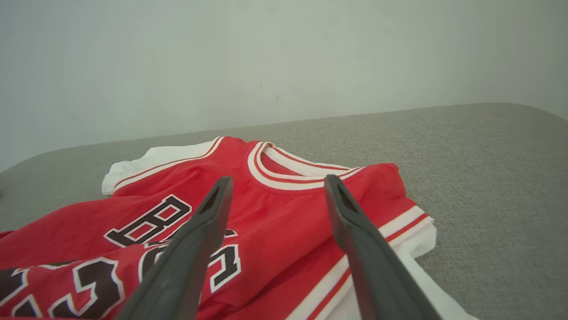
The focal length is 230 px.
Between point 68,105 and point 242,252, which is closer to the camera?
point 242,252

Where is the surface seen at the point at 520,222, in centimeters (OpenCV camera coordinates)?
(17.9, 4.7, 16.0)

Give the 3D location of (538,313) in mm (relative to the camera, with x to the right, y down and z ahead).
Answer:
(144, 86, 111)

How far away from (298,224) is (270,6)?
0.45 meters

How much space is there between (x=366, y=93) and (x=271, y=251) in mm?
454

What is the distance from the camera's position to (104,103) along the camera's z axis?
594 mm

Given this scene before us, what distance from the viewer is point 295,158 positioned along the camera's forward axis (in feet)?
0.85

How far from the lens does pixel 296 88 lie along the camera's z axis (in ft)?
1.70

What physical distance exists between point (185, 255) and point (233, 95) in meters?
0.52

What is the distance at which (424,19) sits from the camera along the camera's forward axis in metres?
0.42

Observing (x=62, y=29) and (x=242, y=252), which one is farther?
(x=62, y=29)

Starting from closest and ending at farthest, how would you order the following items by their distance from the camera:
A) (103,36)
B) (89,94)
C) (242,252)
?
(242,252) < (103,36) < (89,94)

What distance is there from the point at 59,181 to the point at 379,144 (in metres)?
0.45

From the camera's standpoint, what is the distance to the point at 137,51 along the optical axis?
0.52 meters

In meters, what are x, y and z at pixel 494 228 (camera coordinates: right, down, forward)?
(0.158, 0.051, 0.160)

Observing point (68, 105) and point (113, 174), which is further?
point (68, 105)

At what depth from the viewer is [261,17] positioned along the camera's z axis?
18.09 inches

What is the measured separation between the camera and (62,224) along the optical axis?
0.20 meters

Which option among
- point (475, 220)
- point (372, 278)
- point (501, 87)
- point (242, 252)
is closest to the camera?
point (372, 278)

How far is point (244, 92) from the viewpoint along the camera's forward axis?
53.8 cm

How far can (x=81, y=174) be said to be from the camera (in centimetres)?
32.9

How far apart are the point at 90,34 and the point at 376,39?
61.3 cm
